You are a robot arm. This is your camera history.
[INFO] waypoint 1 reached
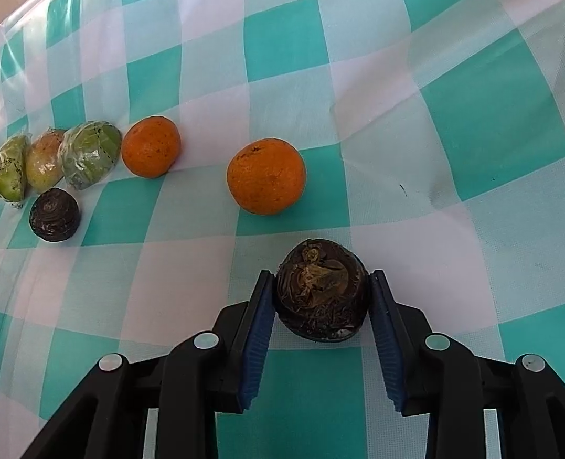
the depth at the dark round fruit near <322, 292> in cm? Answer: In camera coordinates, the dark round fruit near <322, 292> has a depth of 11.0 centimeters.
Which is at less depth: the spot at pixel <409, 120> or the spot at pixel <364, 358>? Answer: From the camera's viewpoint, the closer of the spot at pixel <409, 120> and the spot at pixel <364, 358> is the spot at pixel <364, 358>.
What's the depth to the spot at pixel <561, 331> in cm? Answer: The camera's distance to the spot at pixel <561, 331> comes out to 8.9 centimeters.
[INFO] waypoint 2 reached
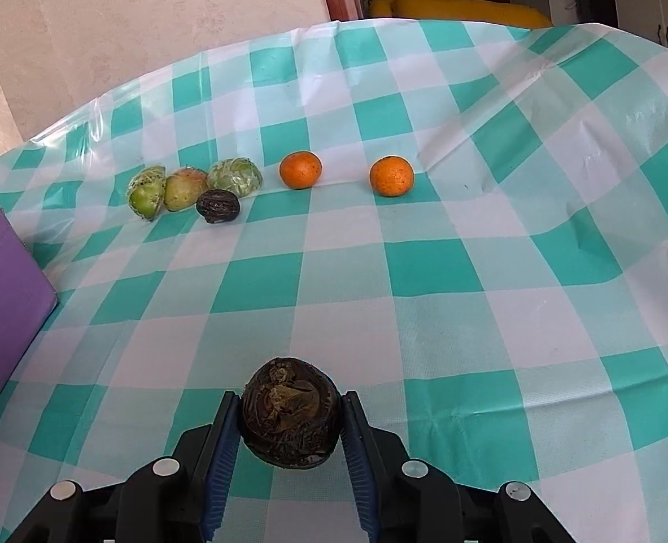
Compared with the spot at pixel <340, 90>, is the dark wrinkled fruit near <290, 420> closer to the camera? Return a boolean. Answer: true
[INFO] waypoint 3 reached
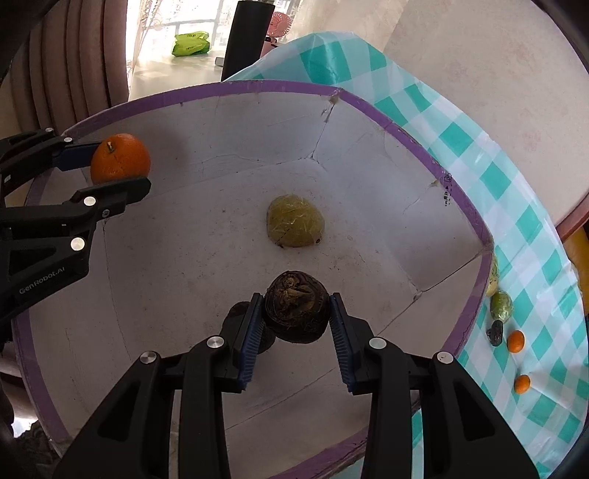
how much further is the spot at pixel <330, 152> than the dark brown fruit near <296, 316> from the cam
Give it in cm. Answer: The depth of the spot at pixel <330, 152> exceeds that of the dark brown fruit near <296, 316> by 18.1 centimeters.
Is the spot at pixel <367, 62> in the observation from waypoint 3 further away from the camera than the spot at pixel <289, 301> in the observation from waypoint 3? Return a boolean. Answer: true
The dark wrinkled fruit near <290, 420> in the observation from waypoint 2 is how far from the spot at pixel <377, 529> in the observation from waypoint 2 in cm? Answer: The dark wrinkled fruit near <290, 420> in the observation from waypoint 2 lies at a distance from the spot at pixel <377, 529> in the observation from waypoint 2 of about 4.9 centimeters.
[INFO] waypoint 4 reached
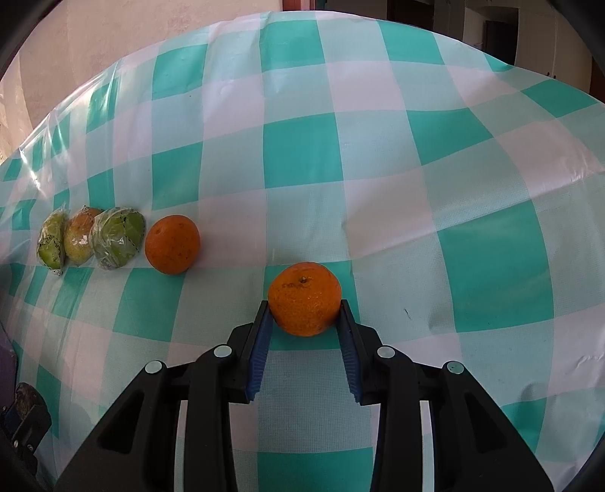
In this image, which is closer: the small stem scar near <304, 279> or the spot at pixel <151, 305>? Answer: Of the small stem scar near <304, 279> and the spot at pixel <151, 305>, the shallower in depth is the small stem scar near <304, 279>.
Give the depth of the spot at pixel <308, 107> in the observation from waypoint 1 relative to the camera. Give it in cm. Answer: Judging by eye, the spot at pixel <308, 107> in the observation from waypoint 1 is 19.1 centimeters from the camera.
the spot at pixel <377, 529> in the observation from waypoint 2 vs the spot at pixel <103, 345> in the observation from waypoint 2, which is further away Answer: As for the spot at pixel <377, 529> in the observation from waypoint 2 and the spot at pixel <103, 345> in the observation from waypoint 2, the farther away is the spot at pixel <103, 345> in the observation from waypoint 2.
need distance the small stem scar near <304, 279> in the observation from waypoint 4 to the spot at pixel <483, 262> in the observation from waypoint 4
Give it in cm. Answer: Between the small stem scar near <304, 279> in the observation from waypoint 4 and the spot at pixel <483, 262> in the observation from waypoint 4, the distance is 9.0 centimeters.
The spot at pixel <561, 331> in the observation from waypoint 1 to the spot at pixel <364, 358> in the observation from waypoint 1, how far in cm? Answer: Straight-line distance, the spot at pixel <561, 331> in the observation from waypoint 1 to the spot at pixel <364, 358> in the observation from waypoint 1: 8.3 centimeters.
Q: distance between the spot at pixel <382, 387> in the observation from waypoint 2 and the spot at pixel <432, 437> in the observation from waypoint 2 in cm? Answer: distance from the spot at pixel <382, 387> in the observation from waypoint 2 to the spot at pixel <432, 437> in the observation from waypoint 2 is roughly 3.4 centimeters
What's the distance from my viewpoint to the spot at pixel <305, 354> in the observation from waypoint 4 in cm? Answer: The distance between the lens and the spot at pixel <305, 354> in the observation from waypoint 4 is 11.7 centimeters.
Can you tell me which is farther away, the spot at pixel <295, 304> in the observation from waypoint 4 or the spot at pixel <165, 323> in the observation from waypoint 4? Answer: For the spot at pixel <295, 304> in the observation from waypoint 4 versus the spot at pixel <165, 323> in the observation from waypoint 4, the deeper object is the spot at pixel <165, 323> in the observation from waypoint 4.
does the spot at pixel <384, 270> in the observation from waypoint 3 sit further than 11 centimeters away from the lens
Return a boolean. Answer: true
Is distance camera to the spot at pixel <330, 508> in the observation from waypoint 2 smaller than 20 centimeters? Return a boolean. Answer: true
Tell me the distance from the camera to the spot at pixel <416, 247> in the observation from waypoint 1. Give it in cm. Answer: In camera coordinates, the spot at pixel <416, 247> in the observation from waypoint 1 has a depth of 13.5 centimeters.
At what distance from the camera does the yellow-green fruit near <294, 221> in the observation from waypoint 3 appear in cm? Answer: The camera sees the yellow-green fruit near <294, 221> in the observation from waypoint 3 at a depth of 21.7 centimeters.
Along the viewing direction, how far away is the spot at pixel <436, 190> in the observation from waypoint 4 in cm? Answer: Looking through the camera, the spot at pixel <436, 190> in the observation from waypoint 4 is about 11.4 centimeters away.
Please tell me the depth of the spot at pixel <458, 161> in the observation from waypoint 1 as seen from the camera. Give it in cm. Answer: The distance from the camera to the spot at pixel <458, 161> in the observation from waypoint 1 is 12.2 centimeters.
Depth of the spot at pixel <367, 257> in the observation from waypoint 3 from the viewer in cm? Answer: The spot at pixel <367, 257> in the observation from waypoint 3 has a depth from the camera of 24.7 centimeters.
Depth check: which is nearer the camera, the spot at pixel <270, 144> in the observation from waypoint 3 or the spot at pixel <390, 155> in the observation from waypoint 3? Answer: Looking at the spot at pixel <270, 144> in the observation from waypoint 3 and the spot at pixel <390, 155> in the observation from waypoint 3, what sits nearer the lens is the spot at pixel <390, 155> in the observation from waypoint 3.
